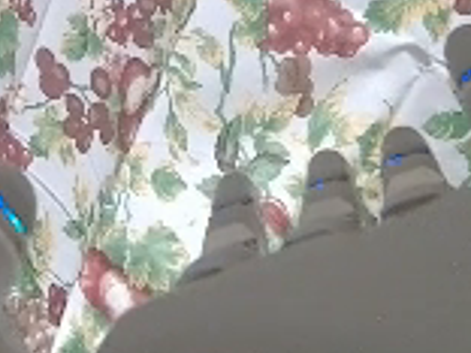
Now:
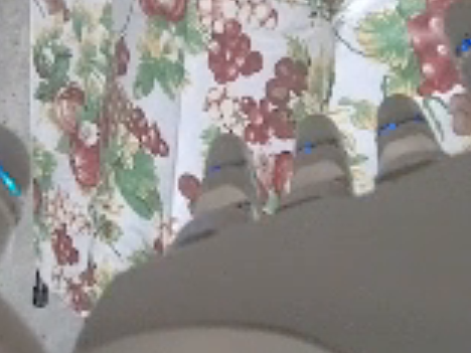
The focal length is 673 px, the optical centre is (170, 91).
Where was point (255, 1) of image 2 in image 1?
out of view
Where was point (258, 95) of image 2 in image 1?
out of view
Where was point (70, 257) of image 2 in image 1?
out of view
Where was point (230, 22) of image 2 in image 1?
out of view
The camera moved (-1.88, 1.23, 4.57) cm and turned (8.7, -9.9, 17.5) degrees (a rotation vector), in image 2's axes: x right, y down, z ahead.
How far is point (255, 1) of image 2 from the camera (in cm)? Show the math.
In image 1: out of view, so can't triangulate
Depth by eye ≈ 65.0 cm
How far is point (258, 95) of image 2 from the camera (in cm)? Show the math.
In image 1: out of view, so can't triangulate
Depth by eye ≈ 66.1 cm
